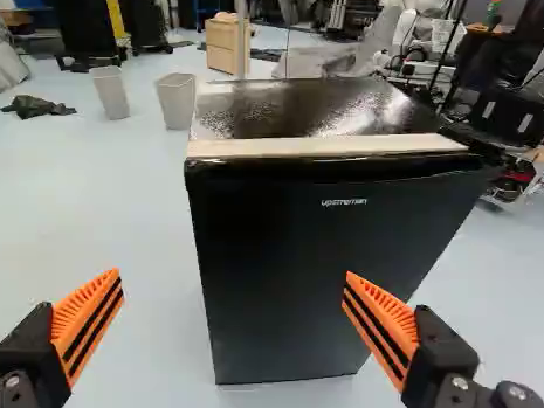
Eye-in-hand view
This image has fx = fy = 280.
need width of the small fridge at (329,262)
Options: 0.27 m | 0.09 m | 0.16 m | 0.46 m
0.46 m
What is the true length of the small fridge at (329,262), not its size in pixels?
Options: 0.84 m | 0.39 m | 0.18 m | 0.09 m
0.84 m
If you measured from the camera, would the small fridge at (329,262) or the wooden cabinet at (227,43) be closer?
Options: the small fridge | the wooden cabinet
the small fridge
